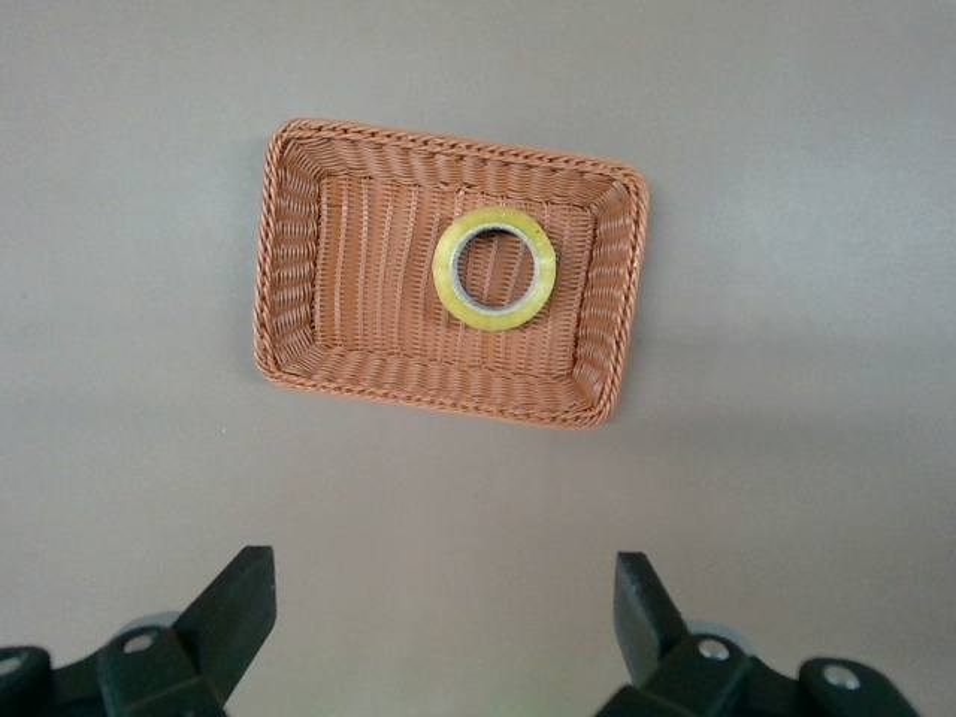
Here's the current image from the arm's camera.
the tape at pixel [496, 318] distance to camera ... 22.1 inches
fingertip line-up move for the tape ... right by 0.9 inches, up by 2.8 inches
